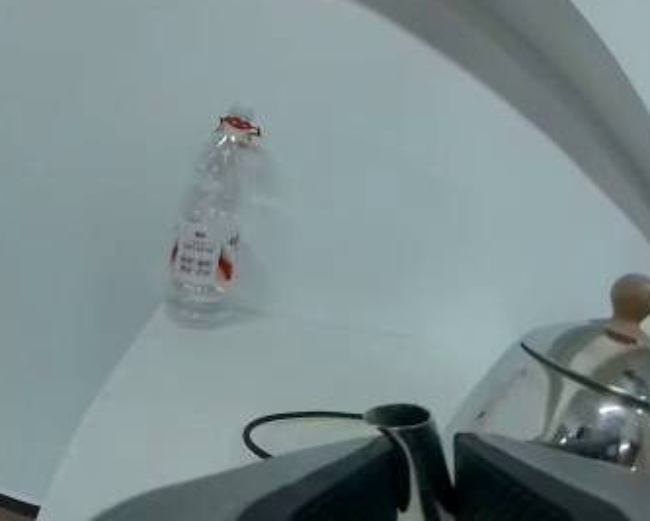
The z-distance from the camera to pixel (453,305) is 54.2 cm.
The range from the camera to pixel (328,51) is 39.8 cm.
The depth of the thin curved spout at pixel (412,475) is 8.0 cm.
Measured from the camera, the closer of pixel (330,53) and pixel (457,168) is pixel (330,53).
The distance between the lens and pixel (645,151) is 42.5 cm.
